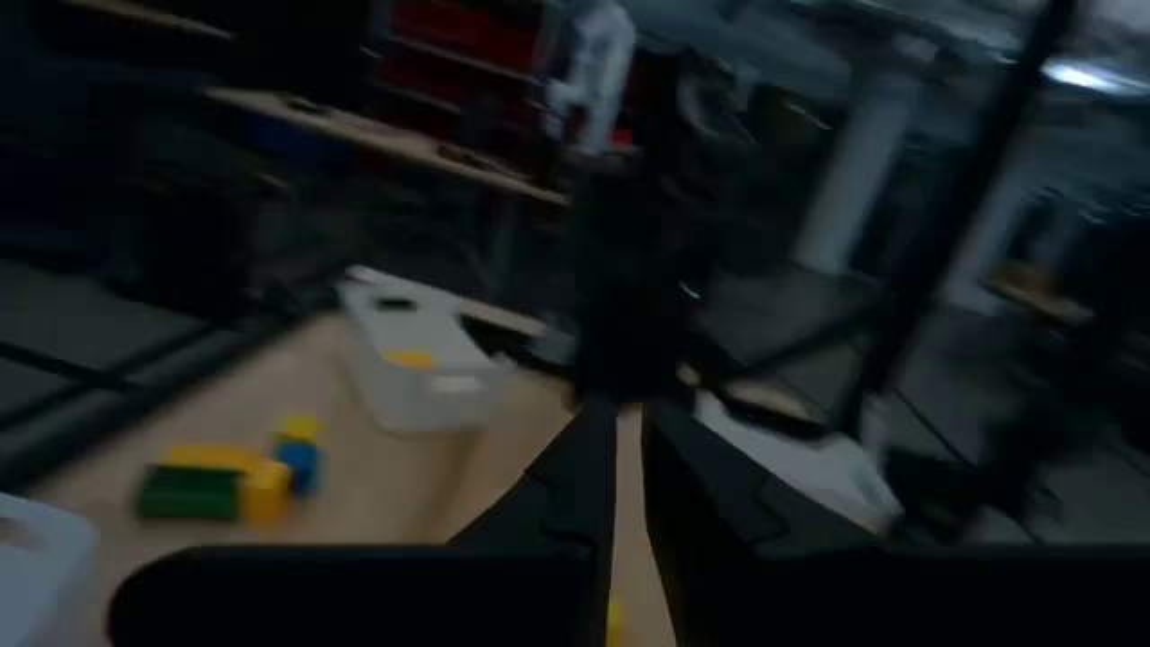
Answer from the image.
| the green block at (185, 493) breadth (cm) | 3 |
| the green block at (185, 493) depth (from camera) (cm) | 40 |
